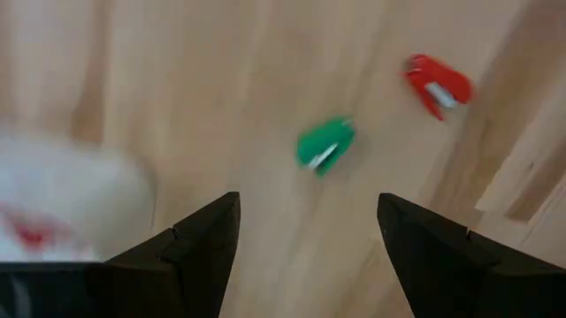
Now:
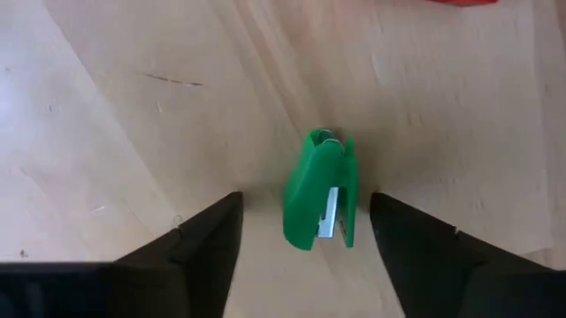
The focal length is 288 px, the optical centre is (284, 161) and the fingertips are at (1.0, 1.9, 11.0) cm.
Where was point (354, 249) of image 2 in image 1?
[322, 179]
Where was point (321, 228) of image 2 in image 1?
[313, 161]
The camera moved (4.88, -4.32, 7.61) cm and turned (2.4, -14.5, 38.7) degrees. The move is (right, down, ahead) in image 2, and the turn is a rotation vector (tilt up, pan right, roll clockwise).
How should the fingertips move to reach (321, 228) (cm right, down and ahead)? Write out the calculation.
In image 1: (313, 161)
Lens distortion: small
Without the rotation = (313, 161) rotated by (-2.4, 14.5, -38.7) degrees = (382, 129)
Disparity in y = 129 - 228 = -99 px
Pixels from centre = 129 - 161 = -32 px
Depth = (focal length * move down - pixels from centre * move ahead) / disparity = (288 * (-4.32) - (-32) * 7.61) / (-99) = (-1244.16 - (-243.52)) / (-99) = -1000.64 / (-99) = 10.1 cm
Right of the camera = (x - centre x) * depth / focal length = (321 - 284) * 10.1 / 288 = 1.3 cm
Down from the camera = (y - centre y) * depth / focal length = (228 - 161) * 10.1 / 288 = 2.3 cm
Offset = (right, down, depth) - fingertips = (1.3, 2.3, 10.1) - (1.0, 1.9, 11.0) = (0.3, 0.4, -0.9) cm
Would the fingertips close on that exact spot? yes
